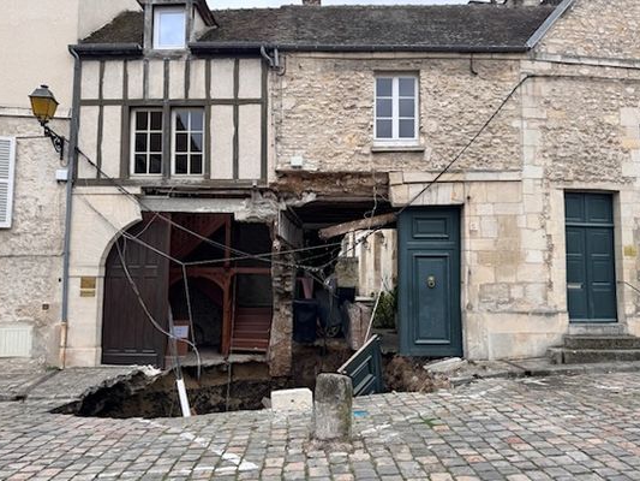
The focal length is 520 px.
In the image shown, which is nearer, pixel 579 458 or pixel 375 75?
pixel 579 458

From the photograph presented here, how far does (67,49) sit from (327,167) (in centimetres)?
468

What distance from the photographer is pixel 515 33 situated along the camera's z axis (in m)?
9.07

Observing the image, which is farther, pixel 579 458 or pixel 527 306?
pixel 527 306

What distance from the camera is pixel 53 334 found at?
8.24 metres

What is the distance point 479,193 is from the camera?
8209 mm

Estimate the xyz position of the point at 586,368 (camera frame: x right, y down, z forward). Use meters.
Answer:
(3.59, 1.72, 6.95)

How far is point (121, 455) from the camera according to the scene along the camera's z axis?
442 centimetres

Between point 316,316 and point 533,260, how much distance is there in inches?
193

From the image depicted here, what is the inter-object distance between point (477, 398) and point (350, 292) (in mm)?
7671

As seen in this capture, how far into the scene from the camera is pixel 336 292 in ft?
41.4

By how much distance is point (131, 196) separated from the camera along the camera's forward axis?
27.9 feet

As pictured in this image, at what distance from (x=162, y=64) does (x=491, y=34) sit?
5618mm

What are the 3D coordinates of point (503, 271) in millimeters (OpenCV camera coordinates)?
(2859, 476, 8070)

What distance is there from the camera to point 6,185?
8342mm

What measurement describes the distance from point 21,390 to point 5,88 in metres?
4.82

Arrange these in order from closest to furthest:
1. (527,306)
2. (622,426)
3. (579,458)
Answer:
(579,458)
(622,426)
(527,306)

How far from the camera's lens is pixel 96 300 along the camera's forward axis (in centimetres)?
840

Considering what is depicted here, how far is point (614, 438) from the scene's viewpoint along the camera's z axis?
4315 mm

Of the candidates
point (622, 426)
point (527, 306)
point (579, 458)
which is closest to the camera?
point (579, 458)

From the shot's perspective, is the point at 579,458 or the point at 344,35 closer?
the point at 579,458

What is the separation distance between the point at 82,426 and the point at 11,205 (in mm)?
4545

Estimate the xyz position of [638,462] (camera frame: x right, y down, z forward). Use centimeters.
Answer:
(232, 161, 376)
